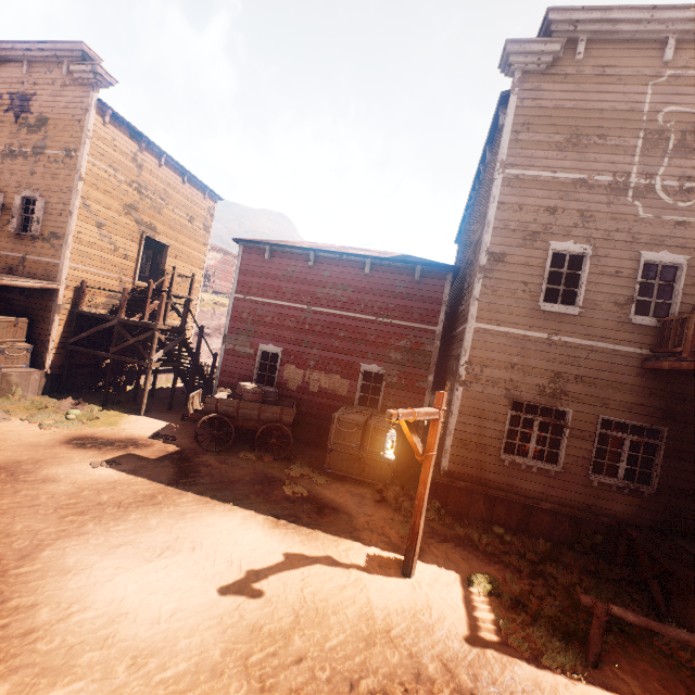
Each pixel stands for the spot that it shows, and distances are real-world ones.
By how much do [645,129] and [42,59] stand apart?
20.0 m

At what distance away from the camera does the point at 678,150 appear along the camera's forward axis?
26.8ft

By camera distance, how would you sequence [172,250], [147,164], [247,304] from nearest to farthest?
[247,304]
[147,164]
[172,250]

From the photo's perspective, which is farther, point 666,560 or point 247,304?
point 247,304

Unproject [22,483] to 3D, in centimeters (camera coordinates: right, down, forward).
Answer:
(-654, 274, 699)

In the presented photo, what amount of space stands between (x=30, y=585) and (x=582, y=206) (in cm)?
1260

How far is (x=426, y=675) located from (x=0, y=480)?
848 centimetres

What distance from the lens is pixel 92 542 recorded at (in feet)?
18.5

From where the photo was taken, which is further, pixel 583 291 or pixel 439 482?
pixel 439 482

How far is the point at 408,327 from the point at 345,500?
605cm

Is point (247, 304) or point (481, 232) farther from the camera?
point (247, 304)

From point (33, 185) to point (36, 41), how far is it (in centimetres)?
518

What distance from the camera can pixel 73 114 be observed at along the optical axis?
12.9 m

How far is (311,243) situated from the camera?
1420 centimetres

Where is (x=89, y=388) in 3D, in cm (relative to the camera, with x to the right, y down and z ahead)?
(-1098, 173, 1479)

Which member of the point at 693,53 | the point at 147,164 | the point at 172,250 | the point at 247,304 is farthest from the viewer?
the point at 172,250

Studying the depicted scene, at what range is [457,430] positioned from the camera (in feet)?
29.4

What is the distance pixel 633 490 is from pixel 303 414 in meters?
9.60

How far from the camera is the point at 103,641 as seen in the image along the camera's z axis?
406 cm

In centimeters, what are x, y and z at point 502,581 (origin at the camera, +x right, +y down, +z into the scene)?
(297, 449, 667)

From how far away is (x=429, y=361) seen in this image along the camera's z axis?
39.3 feet

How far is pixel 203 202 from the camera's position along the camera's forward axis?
19.4 metres

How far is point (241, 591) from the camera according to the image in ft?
17.1
